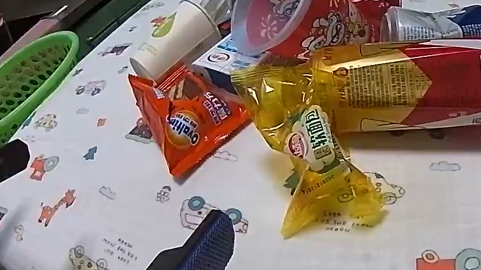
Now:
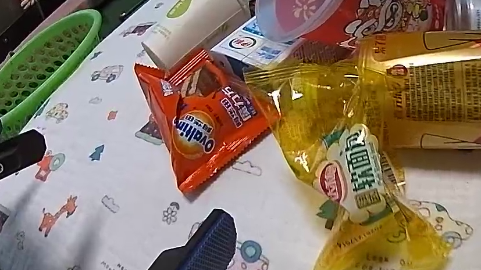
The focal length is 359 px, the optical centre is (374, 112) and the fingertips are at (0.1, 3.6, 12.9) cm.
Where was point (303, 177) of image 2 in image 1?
[275, 146]
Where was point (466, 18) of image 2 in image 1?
[395, 33]
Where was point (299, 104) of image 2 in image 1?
[271, 96]
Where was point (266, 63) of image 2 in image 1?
[240, 71]
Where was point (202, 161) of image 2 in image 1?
[189, 151]
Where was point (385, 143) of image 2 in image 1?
[334, 127]
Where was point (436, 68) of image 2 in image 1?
[369, 69]
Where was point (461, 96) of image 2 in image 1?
[388, 88]
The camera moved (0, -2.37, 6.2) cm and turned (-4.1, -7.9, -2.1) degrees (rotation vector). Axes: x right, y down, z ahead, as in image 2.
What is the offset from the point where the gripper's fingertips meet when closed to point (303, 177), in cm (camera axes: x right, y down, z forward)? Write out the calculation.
Match in image 1: (275, 146)
Lens distortion: small
With the camera's turn undone = (275, 146) rotated by (4.1, 7.9, 2.1) degrees = (326, 117)
Shift in y = 117 − 177 = -60 px
Pixels from centre = 117 − 112 = 5 px
Depth = (focal length × move down − pixels from centre × move ahead) / shift = (359 × (-2.37) − 5 × 6.2) / (-60) = (-850.83 − 31) / (-60) = -881.83 / (-60) = 14.7 cm
Right of the camera = (x − centre x) × depth / focal length = (303 − 374) × 14.7 / 359 = -2.9 cm
Down from the camera = (y − centre y) × depth / focal length = (177 − 112) × 14.7 / 359 = 2.7 cm
Offset = (right, down, depth) − fingertips = (-2.9, 2.7, 14.7) − (0.1, 3.6, 12.9) = (-3.0, -0.9, 1.8) cm
Between the fingers? no
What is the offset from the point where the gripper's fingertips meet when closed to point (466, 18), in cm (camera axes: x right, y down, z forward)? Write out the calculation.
Match in image 1: (395, 33)
Lens distortion: too large to triangulate
Depth by eye ≈ 22.3 cm
Right of the camera ≈ 6.0 cm
Down from the camera ≈ -6.2 cm
Offset = (right, down, depth) − fingertips = (6.0, -6.2, 22.3) − (0.1, 3.6, 12.9) = (5.9, -9.8, 9.4) cm
Between the fingers? no
